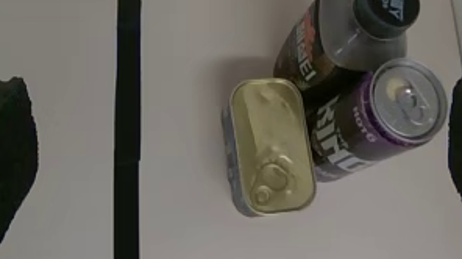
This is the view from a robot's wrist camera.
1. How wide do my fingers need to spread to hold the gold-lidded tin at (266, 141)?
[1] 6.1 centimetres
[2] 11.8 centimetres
1
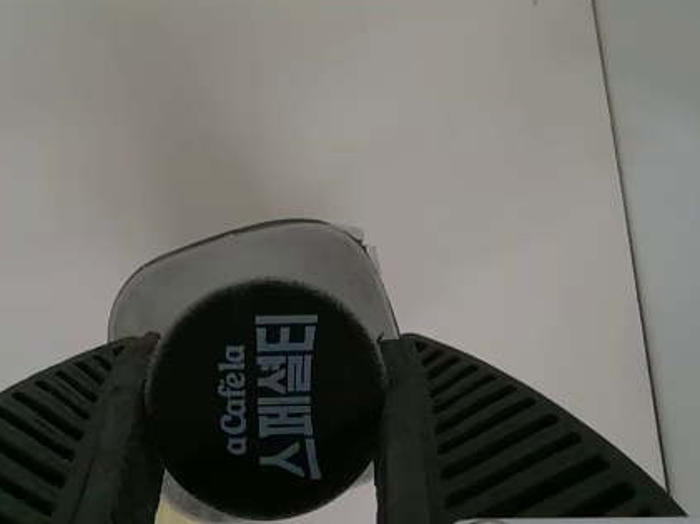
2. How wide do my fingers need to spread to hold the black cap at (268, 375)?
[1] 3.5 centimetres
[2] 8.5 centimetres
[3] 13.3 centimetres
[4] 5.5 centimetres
1
